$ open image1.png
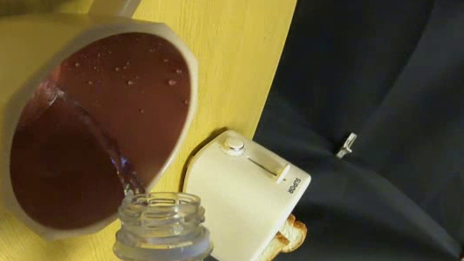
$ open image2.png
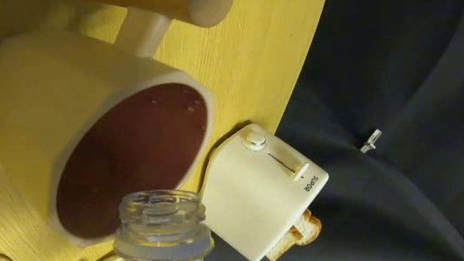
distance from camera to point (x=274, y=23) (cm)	34
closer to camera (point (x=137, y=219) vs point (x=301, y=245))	point (x=137, y=219)
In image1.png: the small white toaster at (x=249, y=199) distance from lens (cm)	35
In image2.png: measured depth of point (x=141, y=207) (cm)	8
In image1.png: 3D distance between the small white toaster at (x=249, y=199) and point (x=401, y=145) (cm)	85
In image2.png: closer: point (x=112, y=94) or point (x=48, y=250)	point (x=112, y=94)
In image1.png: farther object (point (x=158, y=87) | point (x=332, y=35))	point (x=332, y=35)
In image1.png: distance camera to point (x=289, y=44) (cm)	99
